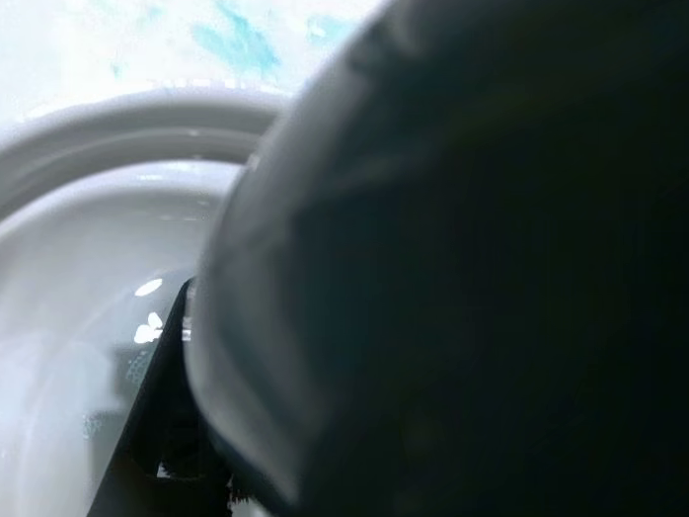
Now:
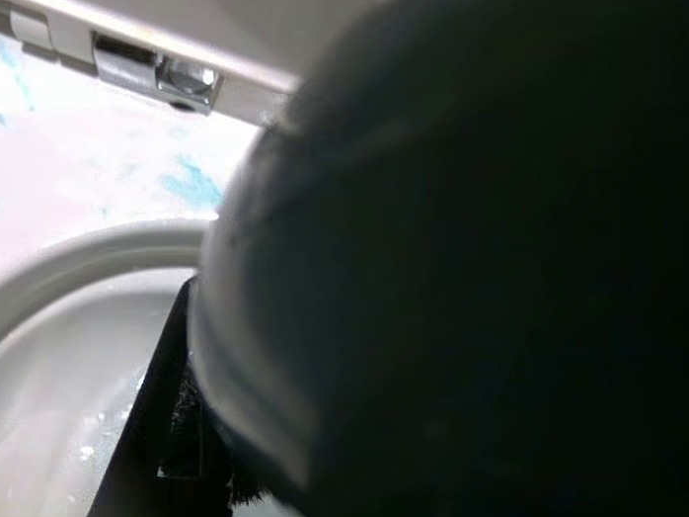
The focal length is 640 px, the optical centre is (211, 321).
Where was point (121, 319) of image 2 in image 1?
[125, 223]
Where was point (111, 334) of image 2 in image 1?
[111, 241]
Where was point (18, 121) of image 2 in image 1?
out of view
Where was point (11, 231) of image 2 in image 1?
out of view
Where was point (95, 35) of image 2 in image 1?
out of view
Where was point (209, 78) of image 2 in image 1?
out of view
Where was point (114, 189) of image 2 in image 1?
[129, 40]
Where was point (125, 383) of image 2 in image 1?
[125, 300]
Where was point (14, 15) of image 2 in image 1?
out of view
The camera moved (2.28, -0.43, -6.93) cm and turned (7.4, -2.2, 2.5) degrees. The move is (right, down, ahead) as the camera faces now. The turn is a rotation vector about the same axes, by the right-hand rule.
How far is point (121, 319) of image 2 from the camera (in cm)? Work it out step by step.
Same point in image 1: (125, 223)
Lens distortion: small
With the camera's turn undone = (125, 223) rotated by (-7.4, 2.2, -2.5) degrees = (148, 310)
Shift in x = 148 - 121 = 27 px
Pixels from centre = 148 - 211 = -63 px
Depth = (focal length * move right - pixels from centre * move ahead) / shift = (640 * 2.28 - (-63) * (-6.93)) / 27 = (1459.2 - 436.59) / 27 = 1022.61 / 27 = 37.9 cm
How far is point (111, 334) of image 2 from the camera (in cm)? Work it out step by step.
Same point in image 1: (111, 241)
Lens distortion: small
With the camera's turn undone = (111, 241) rotated by (-7.4, 2.2, -2.5) degrees = (135, 328)
Shift in x = 135 - 111 = 24 px
Pixels from centre = 135 - 211 = -76 px
Depth = (focal length * move right - pixels from centre * move ahead) / shift = (640 * 2.28 - (-76) * (-6.93)) / 24 = (1459.2 - 526.68) / 24 = 932.52 / 24 = 38.9 cm
